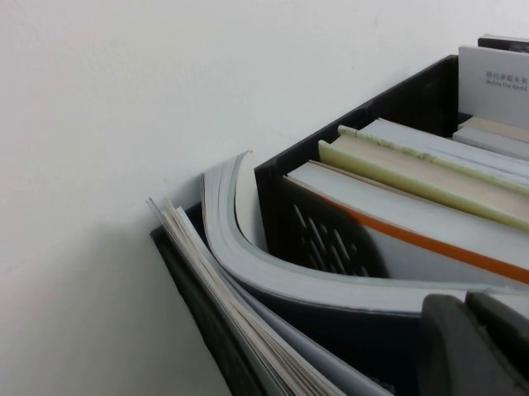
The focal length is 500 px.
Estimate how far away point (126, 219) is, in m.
0.234
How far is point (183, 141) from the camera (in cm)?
23.6
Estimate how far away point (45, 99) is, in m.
0.188
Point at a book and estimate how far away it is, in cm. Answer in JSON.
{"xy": [493, 74], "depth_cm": 29.8}
